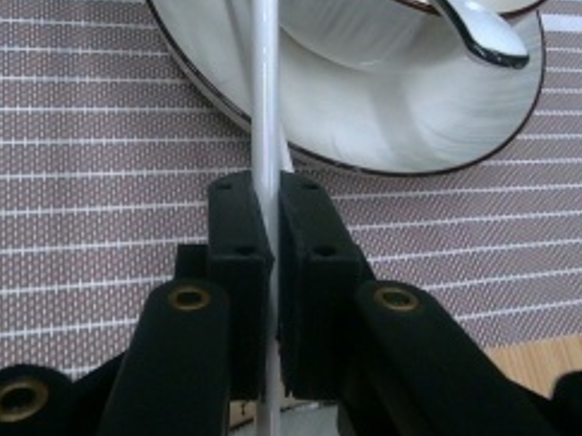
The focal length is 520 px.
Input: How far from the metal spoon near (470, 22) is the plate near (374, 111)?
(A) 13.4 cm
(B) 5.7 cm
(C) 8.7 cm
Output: (C)
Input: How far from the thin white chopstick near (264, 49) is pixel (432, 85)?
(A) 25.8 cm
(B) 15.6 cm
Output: (B)
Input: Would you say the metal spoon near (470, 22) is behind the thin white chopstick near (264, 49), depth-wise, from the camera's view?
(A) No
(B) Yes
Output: (B)
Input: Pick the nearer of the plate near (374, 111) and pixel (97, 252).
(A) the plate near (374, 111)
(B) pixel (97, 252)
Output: (B)
